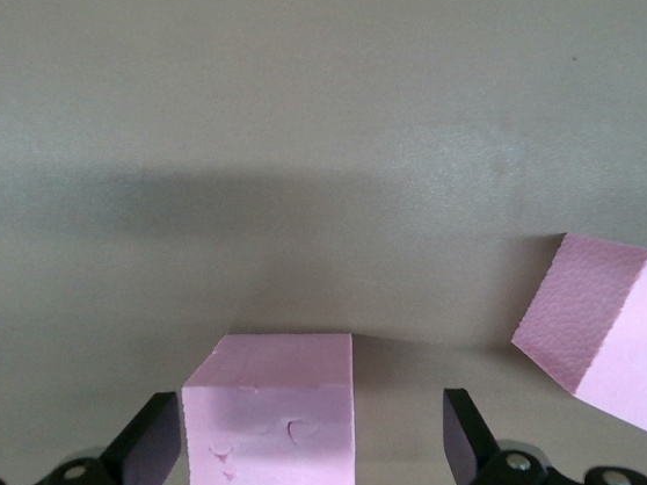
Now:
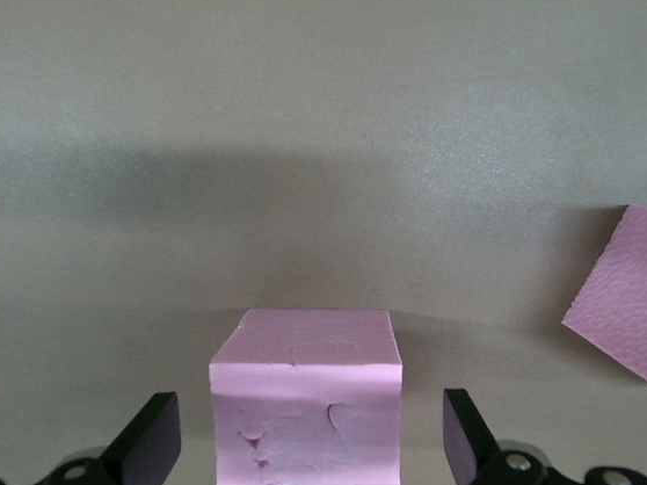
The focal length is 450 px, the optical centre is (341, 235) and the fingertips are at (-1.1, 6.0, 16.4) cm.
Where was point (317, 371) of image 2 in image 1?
[278, 393]
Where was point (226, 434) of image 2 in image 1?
[198, 450]
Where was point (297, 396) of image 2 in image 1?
[260, 415]
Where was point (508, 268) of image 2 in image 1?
[459, 293]
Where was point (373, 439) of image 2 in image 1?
[330, 453]
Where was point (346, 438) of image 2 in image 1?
[305, 452]
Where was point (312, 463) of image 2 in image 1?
[275, 475]
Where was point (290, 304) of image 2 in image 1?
[264, 325]
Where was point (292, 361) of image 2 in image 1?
[256, 384]
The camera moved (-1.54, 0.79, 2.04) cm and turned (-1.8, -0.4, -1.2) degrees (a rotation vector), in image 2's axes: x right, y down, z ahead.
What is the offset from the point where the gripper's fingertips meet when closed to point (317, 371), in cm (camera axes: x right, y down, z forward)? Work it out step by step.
Match in image 1: (278, 393)
Lens distortion: small
Without the rotation = (278, 393) rotated by (1.8, 0.4, 1.2) degrees = (279, 376)
Parallax in x = 279 - 317 = -38 px
Pixels from centre = 279 - 341 = -62 px
Depth = (focal length * move right - pixels from centre * move ahead) / parallax = (450 * (-1.54) - (-62) * 2.04) / (-38) = (-693 - (-126.48)) / (-38) = -566.52 / (-38) = 14.9 cm
Right of the camera = (x - centre x) * depth / focal length = (317 - 341) * 14.9 / 450 = -0.8 cm
Down from the camera = (y - centre y) * depth / focal length = (371 - 235) * 14.9 / 450 = 4.5 cm
Offset = (right, down, depth) - fingertips = (-0.8, 4.5, 14.9) - (-1.1, 6.0, 16.4) = (0.3, -1.5, -1.5) cm
Is that point where the fingertips would close? maybe
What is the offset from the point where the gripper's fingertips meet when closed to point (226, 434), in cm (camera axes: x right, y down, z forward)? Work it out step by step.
Match in image 1: (198, 450)
Lens distortion: small
Without the rotation = (198, 450) rotated by (1.8, 0.4, 1.2) degrees = (199, 430)
Parallax in x = 199 - 226 = -27 px
Pixels from centre = 199 - 341 = -142 px
Depth = (focal length * move right - pixels from centre * move ahead) / parallax = (450 * (-1.54) - (-142) * 2.04) / (-27) = (-693 - (-289.68)) / (-27) = -403.32 / (-27) = 14.9 cm
Right of the camera = (x - centre x) * depth / focal length = (226 - 341) * 14.9 / 450 = -3.8 cm
Down from the camera = (y - centre y) * depth / focal length = (434 - 235) * 14.9 / 450 = 6.6 cm
Offset = (right, down, depth) - fingertips = (-3.8, 6.6, 14.9) - (-1.1, 6.0, 16.4) = (-2.7, 0.6, -1.5) cm
Is that point where the fingertips would close? maybe
